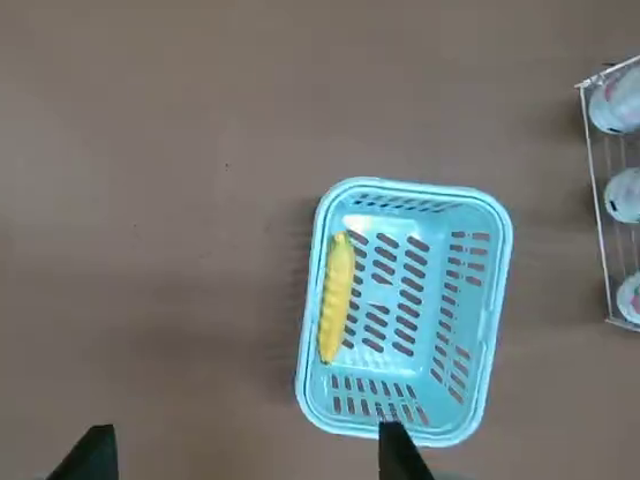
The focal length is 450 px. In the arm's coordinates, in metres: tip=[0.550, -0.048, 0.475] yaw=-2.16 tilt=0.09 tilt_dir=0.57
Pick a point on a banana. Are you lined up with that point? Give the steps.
Banana: at (337, 299)
Where the gripper would land: (300, 282)
Offset right in the image ≈ 0.049 m
Offset up in the image ≈ -0.017 m
Image right, in the arm's axes = (cos(yaw), sin(yaw)) = (cos(-2.16), sin(-2.16)) = (-0.556, -0.831)
Image up, in the arm's axes = (-sin(yaw), cos(yaw)) = (0.831, -0.556)
Move = offset right × image right + offset up × image up = 0.049 × (-0.556, -0.831) + (-0.017) × (0.831, -0.556) = (-0.041, -0.031) m
Target = tip + move = (0.550, -0.048) + (-0.041, -0.031) = (0.509, -0.079) m
Distance to move = √((-0.041)² + (-0.031)²) = 0.051 m
Lined up (within 0.02 m)? 0.051 ≥ 0.02, so no
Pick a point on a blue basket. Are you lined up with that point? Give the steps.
Blue basket: at (490, 304)
Where the gripper would land: (300, 282)
Offset right in the image ≈ 0.202 m
Offset up in the image ≈ -0.007 m
Image right, in the arm's axes = (cos(yaw), sin(yaw)) = (cos(-2.16), sin(-2.16)) = (-0.556, -0.831)
Image up, in the arm's axes = (-sin(yaw), cos(yaw)) = (0.831, -0.556)
Move = offset right × image right + offset up × image up = 0.202 × (-0.556, -0.831) + (-0.007) × (0.831, -0.556) = (-0.118, -0.164) m
Target = tip + move = (0.550, -0.048) + (-0.118, -0.164) = (0.432, -0.212) m
Distance to move = √((-0.118)² + (-0.164)²) = 0.202 m
Lined up (within 0.02 m)? 0.202 ≥ 0.02, so no
